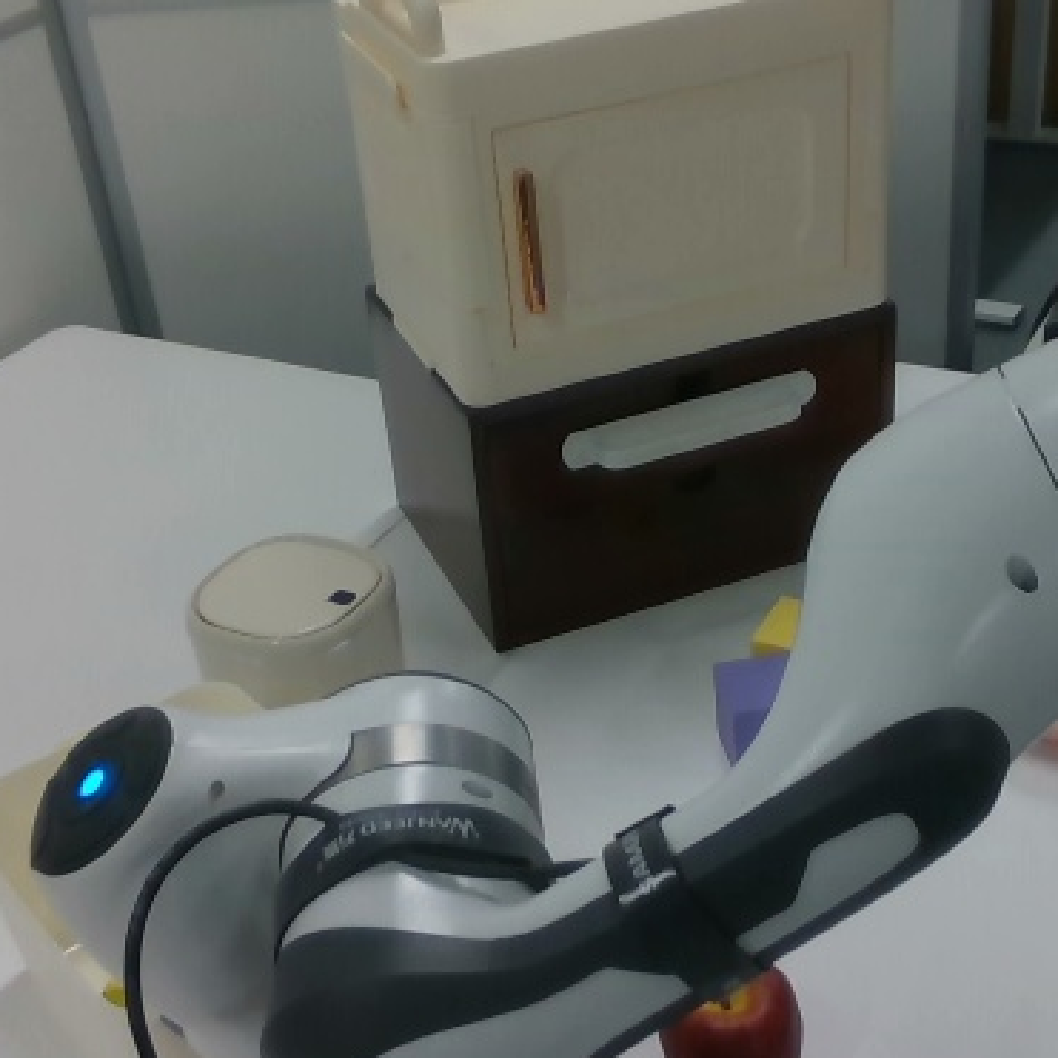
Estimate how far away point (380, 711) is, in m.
0.62
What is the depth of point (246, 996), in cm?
63.6
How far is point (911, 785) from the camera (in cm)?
52.1
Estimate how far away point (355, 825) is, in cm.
58.5
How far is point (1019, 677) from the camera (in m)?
0.53
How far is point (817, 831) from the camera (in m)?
0.52
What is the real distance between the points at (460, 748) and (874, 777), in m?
0.16
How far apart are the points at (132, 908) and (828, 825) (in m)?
0.24
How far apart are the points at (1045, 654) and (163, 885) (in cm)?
30.4
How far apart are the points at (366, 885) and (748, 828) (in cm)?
12.8
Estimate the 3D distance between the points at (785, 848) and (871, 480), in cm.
12.3
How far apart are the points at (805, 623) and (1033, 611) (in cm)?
7.0
